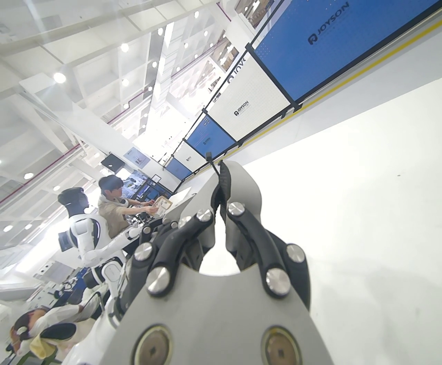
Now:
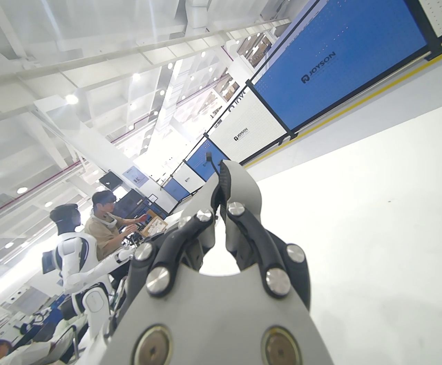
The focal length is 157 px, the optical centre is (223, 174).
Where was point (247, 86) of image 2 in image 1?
[247, 52]
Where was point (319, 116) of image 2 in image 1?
[326, 83]
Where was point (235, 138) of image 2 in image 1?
[236, 113]
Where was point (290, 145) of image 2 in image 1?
[294, 118]
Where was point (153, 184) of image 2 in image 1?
[155, 165]
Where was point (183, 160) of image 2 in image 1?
[183, 139]
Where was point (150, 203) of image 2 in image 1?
[154, 183]
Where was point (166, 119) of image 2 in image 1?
[162, 95]
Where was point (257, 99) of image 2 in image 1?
[258, 67]
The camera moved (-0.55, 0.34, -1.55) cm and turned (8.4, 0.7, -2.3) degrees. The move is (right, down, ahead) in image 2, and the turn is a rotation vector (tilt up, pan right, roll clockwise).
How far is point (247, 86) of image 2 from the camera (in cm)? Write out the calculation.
Same point in image 1: (247, 52)
Lens distortion: small
With the camera's turn undone = (247, 52) rotated by (-8.4, -0.7, 2.3) degrees = (247, 86)
Parallax in x = 247 - 247 = 0 px, too small to triangulate
Depth: about 226.3 cm
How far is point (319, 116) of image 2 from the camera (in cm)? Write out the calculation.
Same point in image 1: (326, 83)
Lens distortion: small
With the camera's turn undone = (326, 83) rotated by (-8.4, -0.7, 2.3) degrees = (319, 116)
Parallax in x = 319 - 319 = 0 px, too small to triangulate
Depth: about 211.7 cm
